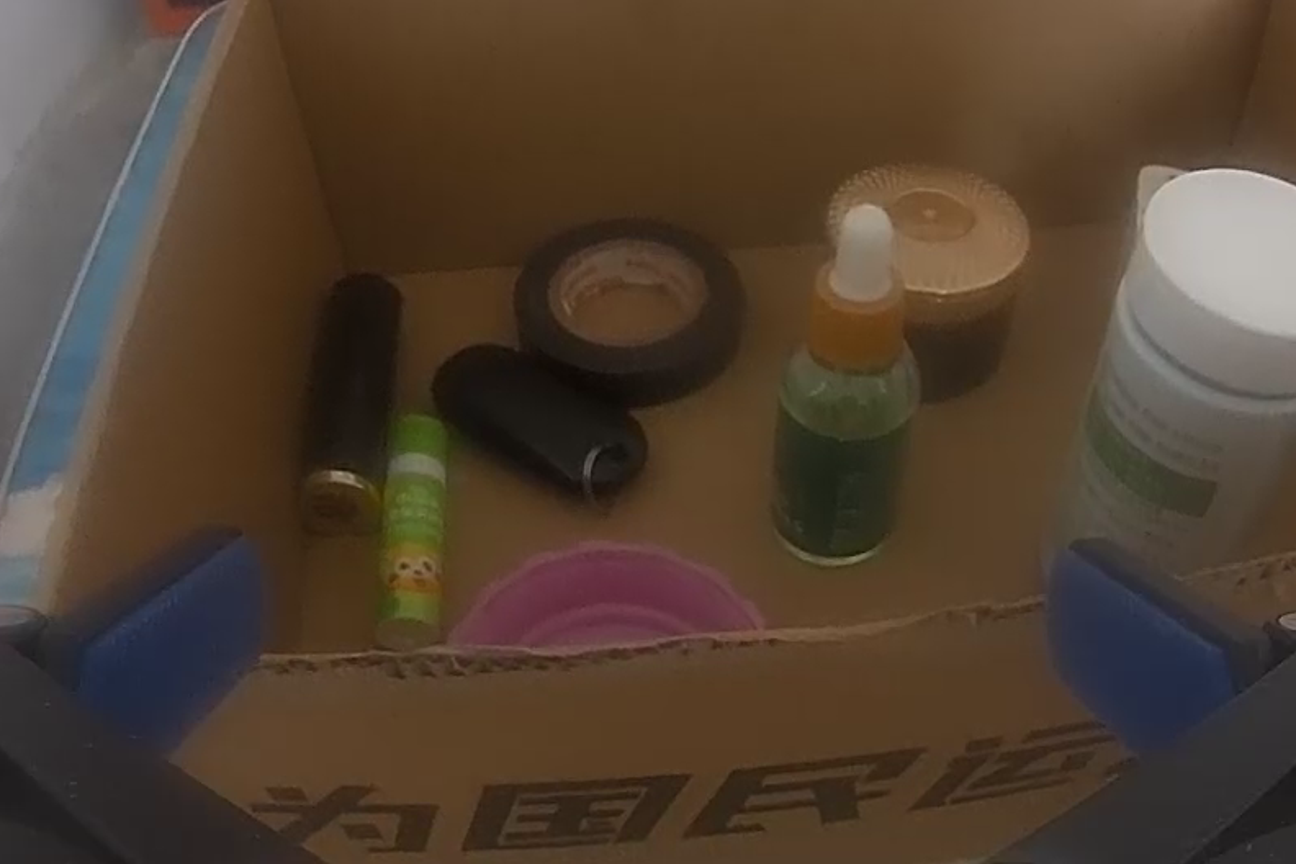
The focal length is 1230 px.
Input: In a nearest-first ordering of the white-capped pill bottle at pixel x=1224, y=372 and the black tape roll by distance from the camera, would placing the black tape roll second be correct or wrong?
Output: Correct
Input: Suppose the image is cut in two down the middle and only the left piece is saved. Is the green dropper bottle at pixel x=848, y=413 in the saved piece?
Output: No
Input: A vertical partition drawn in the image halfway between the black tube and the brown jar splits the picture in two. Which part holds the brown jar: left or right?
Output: Right
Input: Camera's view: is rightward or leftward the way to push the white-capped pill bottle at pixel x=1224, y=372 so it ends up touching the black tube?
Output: Leftward
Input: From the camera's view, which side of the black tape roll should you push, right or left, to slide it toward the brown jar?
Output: Left
